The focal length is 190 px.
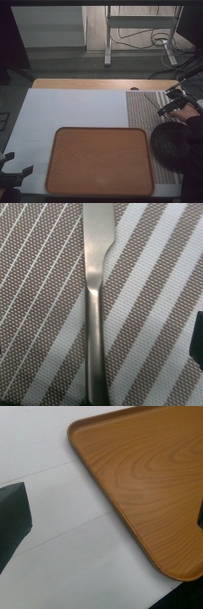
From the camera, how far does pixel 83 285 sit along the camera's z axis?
12.6 centimetres

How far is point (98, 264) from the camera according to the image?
126mm

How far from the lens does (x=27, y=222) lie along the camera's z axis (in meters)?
0.126

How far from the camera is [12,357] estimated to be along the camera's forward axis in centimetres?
12.1

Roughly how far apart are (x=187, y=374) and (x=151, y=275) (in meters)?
0.066

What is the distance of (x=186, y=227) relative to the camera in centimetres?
13.2

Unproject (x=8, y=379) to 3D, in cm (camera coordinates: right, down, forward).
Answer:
(-6.1, 5.0, 12.0)

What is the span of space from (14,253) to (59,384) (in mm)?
92

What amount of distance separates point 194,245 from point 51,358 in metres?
0.118

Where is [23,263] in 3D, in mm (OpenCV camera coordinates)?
(-53, -28, 124)

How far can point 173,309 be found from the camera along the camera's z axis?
0.421 ft

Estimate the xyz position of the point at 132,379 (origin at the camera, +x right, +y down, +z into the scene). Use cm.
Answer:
(1.9, 4.8, 12.5)

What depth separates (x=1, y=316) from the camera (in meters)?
0.121

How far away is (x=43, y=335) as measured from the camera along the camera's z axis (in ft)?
0.403

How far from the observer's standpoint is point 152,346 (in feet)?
0.416

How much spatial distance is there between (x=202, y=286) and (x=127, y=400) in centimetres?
8.6

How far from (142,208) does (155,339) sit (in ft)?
0.282
